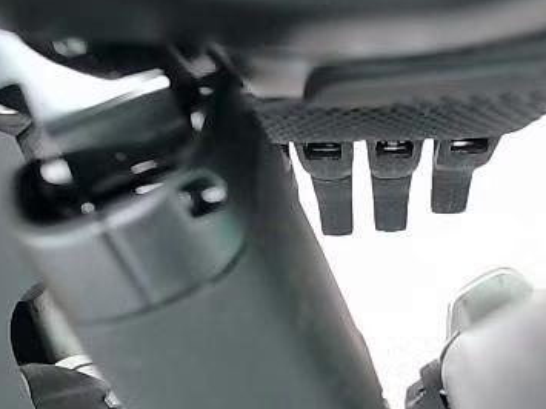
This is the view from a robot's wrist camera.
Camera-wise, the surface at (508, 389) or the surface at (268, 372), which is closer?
the surface at (268, 372)
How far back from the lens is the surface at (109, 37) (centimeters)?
~5.4 cm
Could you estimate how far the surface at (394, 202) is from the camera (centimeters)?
~15.3 cm
